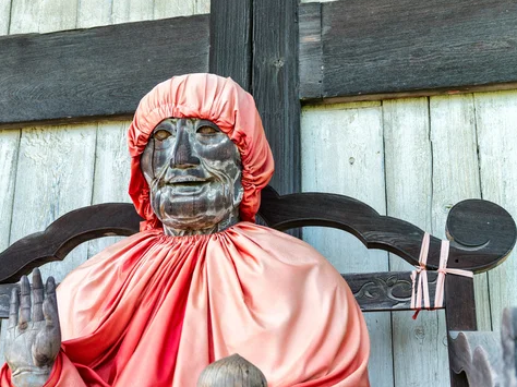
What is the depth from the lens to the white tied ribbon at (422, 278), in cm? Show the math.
Opposite edges: (428, 233), (428, 310)
Physical size across the line of sight: about 17.8 cm
Size in the image = 310 - 233 = 77 px
Focal length: about 880 px
Depth = focal length * physical size / size in the image = 880 * 17.8 / 77 = 203.4 cm
